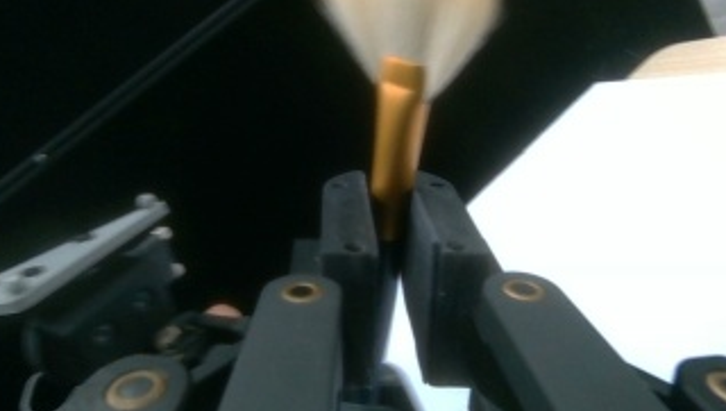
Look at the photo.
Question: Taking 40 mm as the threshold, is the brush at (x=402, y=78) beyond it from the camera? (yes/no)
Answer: yes

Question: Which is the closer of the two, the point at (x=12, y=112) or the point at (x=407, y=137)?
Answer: the point at (x=407, y=137)

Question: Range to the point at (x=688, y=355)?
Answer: 266 mm

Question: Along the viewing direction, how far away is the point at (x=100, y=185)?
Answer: 1094 mm

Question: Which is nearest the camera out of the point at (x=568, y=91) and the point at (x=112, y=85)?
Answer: the point at (x=112, y=85)

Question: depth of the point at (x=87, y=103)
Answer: 1058 mm

